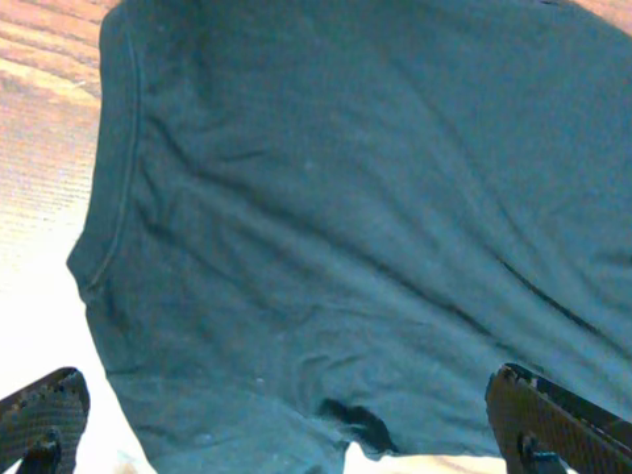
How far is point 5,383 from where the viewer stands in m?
0.270

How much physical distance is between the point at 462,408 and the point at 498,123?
210mm

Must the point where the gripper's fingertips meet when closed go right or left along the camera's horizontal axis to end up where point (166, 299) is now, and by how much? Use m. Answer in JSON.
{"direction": "left", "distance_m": 0.092}

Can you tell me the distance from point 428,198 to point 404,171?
26mm

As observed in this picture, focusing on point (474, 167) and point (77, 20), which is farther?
point (474, 167)

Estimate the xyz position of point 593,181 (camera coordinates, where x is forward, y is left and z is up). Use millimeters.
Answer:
(345, -215, 44)

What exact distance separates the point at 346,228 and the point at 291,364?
0.340 feet

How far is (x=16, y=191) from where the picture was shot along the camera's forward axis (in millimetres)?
246

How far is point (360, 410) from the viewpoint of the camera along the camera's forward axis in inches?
12.27

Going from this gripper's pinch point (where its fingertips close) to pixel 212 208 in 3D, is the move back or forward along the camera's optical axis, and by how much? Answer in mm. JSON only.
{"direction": "forward", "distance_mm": 175}

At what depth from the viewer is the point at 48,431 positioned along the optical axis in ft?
0.249

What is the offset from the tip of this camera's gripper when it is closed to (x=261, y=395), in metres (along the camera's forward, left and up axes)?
(0.202, 0.031, -0.077)

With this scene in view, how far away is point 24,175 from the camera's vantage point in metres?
0.245

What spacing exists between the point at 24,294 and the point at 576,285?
0.395 meters

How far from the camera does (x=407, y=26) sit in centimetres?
28.0

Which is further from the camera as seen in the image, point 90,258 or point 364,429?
point 364,429

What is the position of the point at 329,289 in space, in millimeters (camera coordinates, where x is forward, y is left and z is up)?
(299, -9, -36)

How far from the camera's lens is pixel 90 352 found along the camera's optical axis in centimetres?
28.0

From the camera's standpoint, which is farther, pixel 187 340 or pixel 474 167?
pixel 474 167

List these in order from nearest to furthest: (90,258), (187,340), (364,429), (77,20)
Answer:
(77,20) → (90,258) → (187,340) → (364,429)

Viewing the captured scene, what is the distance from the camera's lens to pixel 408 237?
11.74 inches

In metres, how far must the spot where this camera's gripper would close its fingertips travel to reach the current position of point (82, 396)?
0.045

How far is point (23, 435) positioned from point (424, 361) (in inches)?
11.02

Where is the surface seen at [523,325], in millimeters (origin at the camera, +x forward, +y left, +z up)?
(324, -152, -65)

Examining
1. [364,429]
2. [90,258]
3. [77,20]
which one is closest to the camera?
[77,20]

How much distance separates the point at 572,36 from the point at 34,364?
43.5cm

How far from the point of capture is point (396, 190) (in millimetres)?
298
